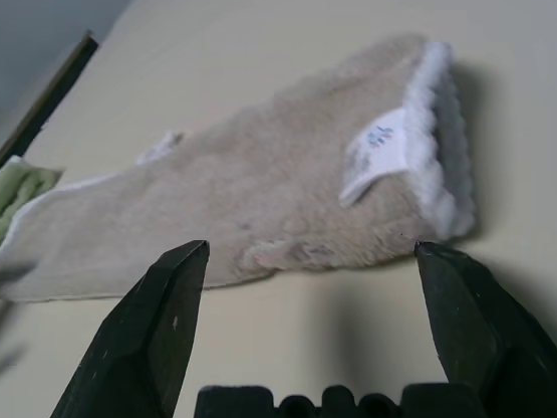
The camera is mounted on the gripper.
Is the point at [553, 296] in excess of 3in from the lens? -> yes
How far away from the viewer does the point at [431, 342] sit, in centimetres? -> 12.0cm
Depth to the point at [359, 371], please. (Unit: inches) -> 5.0in
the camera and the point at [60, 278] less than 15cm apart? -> no
